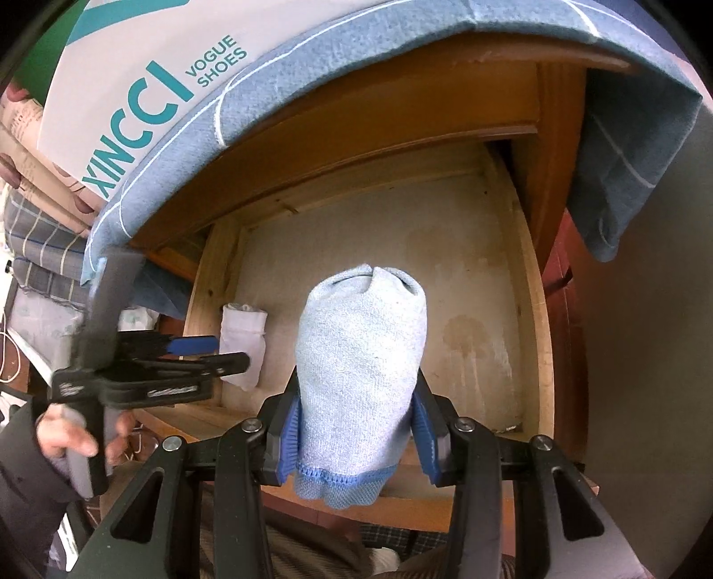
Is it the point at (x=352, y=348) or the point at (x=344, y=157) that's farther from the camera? the point at (x=344, y=157)
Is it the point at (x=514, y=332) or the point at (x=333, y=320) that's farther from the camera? the point at (x=514, y=332)
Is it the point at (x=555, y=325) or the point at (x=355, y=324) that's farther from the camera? the point at (x=555, y=325)
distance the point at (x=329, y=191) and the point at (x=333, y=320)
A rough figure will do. 11 inches
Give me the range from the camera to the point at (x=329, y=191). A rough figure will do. 13 inches
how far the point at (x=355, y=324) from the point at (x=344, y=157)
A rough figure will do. 4 inches
